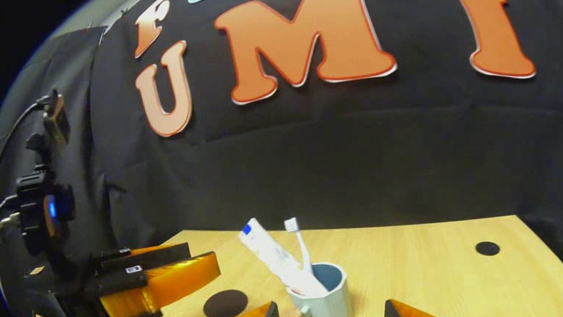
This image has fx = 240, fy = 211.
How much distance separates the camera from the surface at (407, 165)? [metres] About 0.438 metres.
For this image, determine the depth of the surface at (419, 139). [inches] About 16.2 inches.
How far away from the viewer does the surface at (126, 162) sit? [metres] About 0.835 metres.
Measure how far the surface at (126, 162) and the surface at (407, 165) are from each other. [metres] About 1.000 metres.
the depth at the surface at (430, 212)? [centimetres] About 44.1 centimetres.
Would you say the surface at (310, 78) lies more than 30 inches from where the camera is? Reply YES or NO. NO.
